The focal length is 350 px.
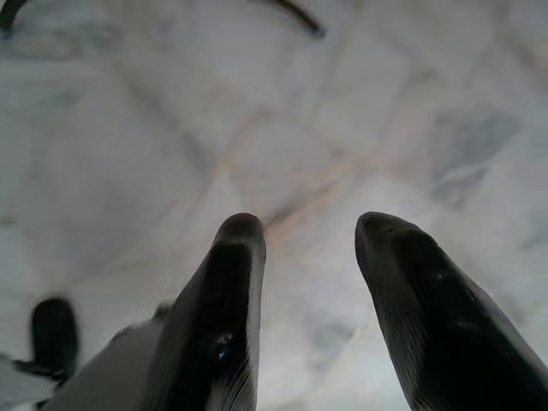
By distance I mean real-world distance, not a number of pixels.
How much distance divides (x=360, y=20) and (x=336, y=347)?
709mm

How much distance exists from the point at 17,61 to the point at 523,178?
1.170m

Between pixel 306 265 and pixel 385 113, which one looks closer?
pixel 306 265

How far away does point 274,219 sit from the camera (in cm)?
66.9

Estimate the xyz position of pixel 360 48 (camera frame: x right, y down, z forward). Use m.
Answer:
(0.199, -0.355, 0.779)

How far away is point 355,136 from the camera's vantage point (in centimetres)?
74.8

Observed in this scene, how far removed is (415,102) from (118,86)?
2.189ft

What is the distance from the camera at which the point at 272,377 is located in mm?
625

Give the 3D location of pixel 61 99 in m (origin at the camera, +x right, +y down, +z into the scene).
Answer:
(-0.473, -0.234, 0.766)

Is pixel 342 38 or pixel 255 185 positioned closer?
pixel 255 185

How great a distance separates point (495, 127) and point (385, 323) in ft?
2.837

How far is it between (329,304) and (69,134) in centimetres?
66.0

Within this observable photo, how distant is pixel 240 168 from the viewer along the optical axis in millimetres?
693

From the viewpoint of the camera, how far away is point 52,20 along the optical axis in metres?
0.784

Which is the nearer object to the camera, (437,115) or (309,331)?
(309,331)

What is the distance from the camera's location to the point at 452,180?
751 mm

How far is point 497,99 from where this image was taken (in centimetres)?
77.8

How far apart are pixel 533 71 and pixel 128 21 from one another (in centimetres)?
94.3

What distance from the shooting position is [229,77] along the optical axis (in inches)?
30.29

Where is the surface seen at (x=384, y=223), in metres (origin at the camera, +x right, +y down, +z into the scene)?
(0.028, 0.005, 0.085)

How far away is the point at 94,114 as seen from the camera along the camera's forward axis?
2.490 feet
